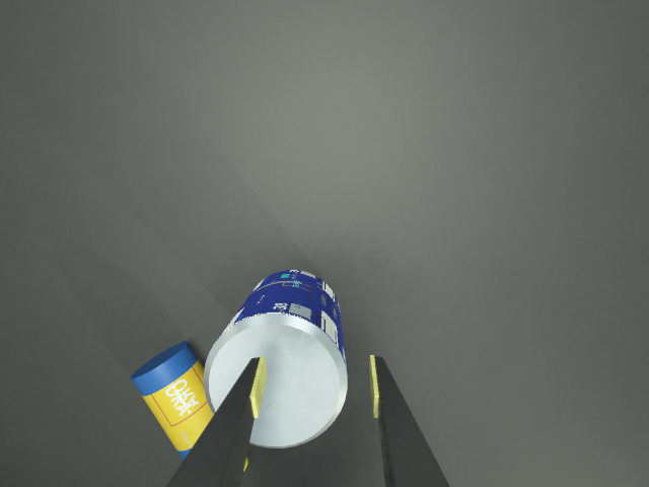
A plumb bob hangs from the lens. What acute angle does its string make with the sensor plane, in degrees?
82

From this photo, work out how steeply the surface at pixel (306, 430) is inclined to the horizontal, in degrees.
0

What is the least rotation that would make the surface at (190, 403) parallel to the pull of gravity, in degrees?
54

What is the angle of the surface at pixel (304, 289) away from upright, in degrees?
0

